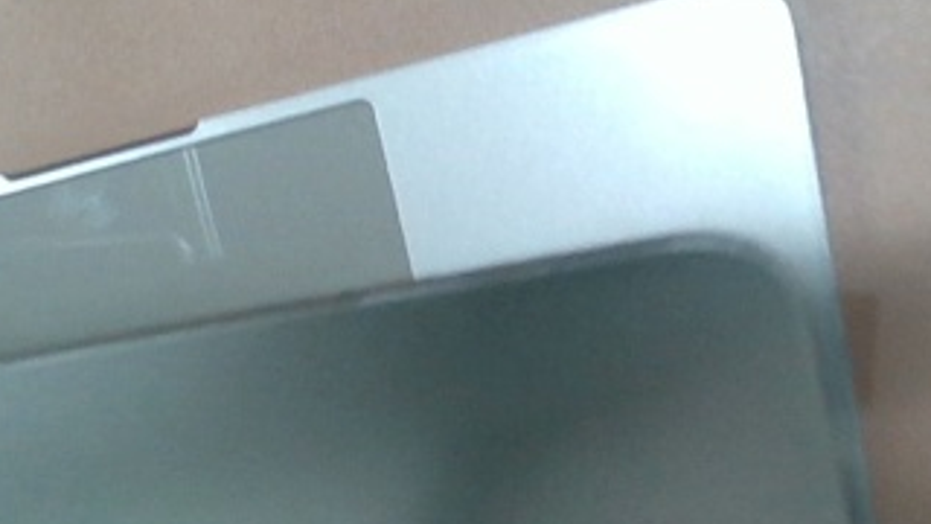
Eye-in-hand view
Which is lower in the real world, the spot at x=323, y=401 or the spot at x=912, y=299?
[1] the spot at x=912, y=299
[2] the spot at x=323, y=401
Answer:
[1] the spot at x=912, y=299
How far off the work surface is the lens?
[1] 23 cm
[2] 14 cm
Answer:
[1] 23 cm
